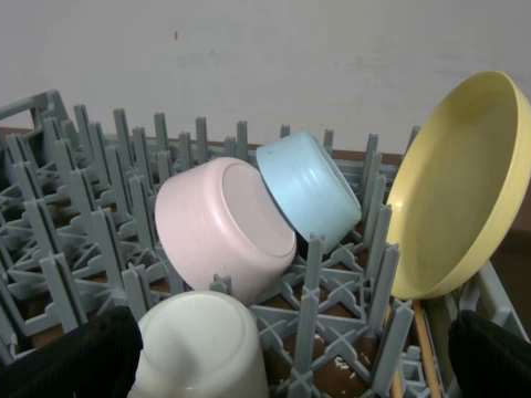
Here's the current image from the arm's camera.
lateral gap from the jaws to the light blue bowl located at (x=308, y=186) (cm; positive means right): +1.1
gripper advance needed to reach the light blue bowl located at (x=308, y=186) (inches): 7.6
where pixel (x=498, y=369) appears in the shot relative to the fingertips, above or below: below
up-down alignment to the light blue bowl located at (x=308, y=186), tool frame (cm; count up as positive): -4.5
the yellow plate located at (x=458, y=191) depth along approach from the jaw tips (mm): 193
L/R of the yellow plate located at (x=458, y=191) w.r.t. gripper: right
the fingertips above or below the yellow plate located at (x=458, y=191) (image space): below
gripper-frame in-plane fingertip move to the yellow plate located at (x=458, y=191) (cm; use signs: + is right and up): (+13.2, -4.9)
